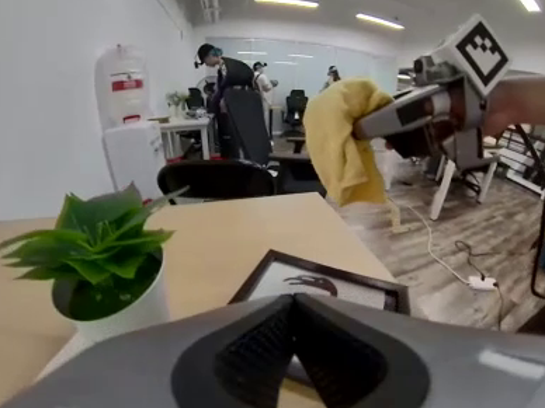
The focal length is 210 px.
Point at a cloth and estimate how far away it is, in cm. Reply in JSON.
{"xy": [343, 140], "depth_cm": 21.5}
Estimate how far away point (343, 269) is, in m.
0.288
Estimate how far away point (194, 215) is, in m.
0.407
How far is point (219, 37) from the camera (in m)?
3.888
